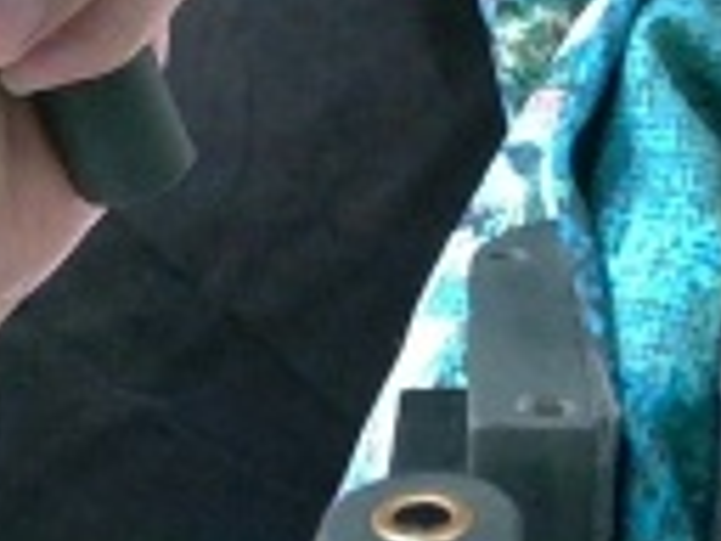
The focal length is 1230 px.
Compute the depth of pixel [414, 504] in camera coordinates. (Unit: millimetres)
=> 73 millimetres
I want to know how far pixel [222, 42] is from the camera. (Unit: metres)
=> 1.020 metres
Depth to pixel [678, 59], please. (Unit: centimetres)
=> 9.2 centimetres
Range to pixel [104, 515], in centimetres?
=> 116.3 centimetres
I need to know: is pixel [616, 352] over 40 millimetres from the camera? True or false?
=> true
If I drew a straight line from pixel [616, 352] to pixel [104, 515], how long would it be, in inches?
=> 44.3 inches
